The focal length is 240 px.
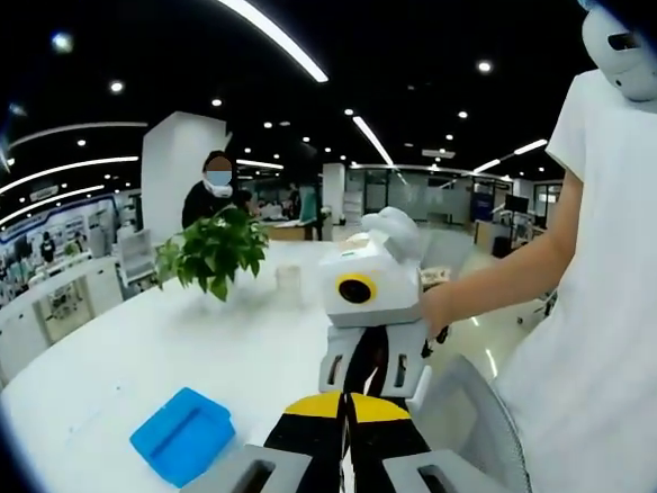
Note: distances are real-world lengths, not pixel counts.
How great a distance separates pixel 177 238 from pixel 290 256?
786mm

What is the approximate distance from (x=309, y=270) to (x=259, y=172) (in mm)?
4690

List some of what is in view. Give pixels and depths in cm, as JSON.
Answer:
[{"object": "blue container", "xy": [183, 436], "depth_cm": 24.7}, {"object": "worktop", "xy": [258, 346], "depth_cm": 53.7}]

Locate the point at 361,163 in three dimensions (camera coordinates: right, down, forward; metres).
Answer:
(0.775, -2.047, 5.555)

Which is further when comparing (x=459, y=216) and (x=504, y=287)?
(x=459, y=216)

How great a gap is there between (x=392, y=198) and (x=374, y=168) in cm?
84.6

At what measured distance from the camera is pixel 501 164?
434.6 cm

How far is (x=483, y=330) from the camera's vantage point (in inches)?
68.27

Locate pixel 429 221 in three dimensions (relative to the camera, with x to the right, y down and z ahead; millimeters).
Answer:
(2275, -624, 5067)

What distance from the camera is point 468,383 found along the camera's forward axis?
233 mm

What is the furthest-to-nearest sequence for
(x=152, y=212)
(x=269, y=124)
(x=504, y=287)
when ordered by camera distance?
(x=269, y=124) > (x=152, y=212) > (x=504, y=287)

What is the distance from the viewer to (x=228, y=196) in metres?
1.540

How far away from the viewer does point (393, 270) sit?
150 mm

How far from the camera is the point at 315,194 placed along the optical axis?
1943mm

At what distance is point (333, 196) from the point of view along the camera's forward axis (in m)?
5.714

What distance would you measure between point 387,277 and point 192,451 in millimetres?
400

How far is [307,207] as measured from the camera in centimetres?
191.7
